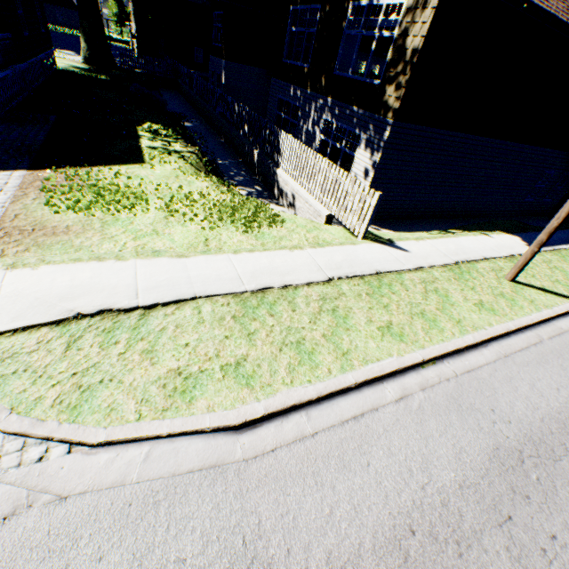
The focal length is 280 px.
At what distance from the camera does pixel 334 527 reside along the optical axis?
105 inches

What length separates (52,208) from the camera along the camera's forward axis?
19.5ft

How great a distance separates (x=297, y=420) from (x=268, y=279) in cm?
260

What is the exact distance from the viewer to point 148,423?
296cm

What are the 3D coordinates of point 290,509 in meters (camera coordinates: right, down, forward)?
(0.06, 2.15, 2.71)

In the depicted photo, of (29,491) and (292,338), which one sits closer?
(29,491)

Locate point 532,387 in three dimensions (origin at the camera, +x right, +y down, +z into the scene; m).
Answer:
(4.01, 1.66, 4.59)

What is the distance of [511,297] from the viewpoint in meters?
6.52

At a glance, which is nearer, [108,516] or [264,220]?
[108,516]

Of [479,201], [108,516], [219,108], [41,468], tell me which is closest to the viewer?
[108,516]

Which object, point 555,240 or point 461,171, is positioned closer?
point 555,240

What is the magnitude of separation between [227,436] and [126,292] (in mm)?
2667

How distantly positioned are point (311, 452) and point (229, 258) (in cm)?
368

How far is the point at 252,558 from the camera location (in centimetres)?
239

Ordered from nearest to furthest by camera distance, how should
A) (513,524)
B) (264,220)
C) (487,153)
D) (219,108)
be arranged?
1. (513,524)
2. (264,220)
3. (487,153)
4. (219,108)

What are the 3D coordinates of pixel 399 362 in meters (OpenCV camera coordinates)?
(1.74, 1.18, 4.30)

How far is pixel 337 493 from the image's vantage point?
289 centimetres

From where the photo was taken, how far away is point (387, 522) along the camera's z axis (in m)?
2.79

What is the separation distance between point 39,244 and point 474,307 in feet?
27.4

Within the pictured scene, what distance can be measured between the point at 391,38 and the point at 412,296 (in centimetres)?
2035

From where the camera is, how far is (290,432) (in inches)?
129

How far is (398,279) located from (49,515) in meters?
6.19

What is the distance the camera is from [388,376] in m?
4.21
